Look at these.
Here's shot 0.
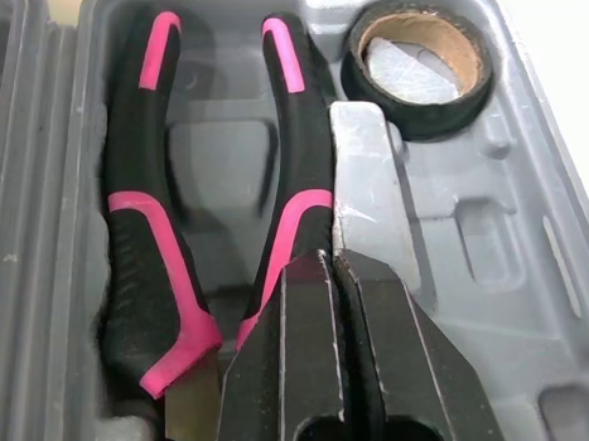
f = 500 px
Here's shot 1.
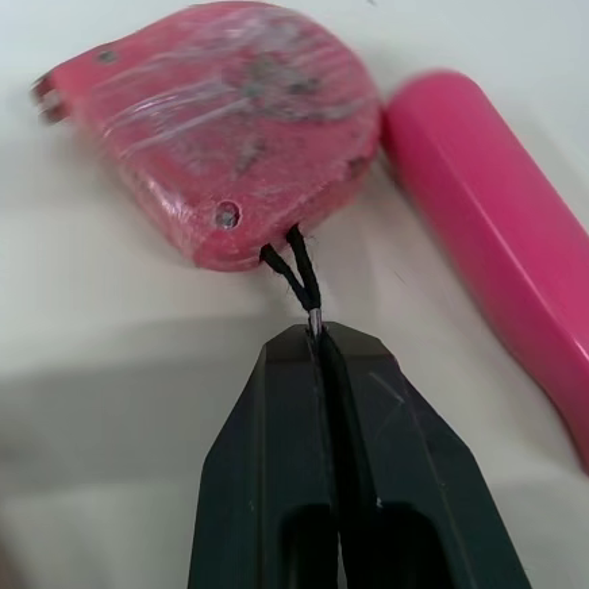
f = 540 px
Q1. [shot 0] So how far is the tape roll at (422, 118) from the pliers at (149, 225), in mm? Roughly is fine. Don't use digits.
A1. Seventy-one millimetres.

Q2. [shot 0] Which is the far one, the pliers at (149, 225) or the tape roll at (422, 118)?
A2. The tape roll.

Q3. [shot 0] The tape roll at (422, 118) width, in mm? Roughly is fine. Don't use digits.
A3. Thirty-nine millimetres.

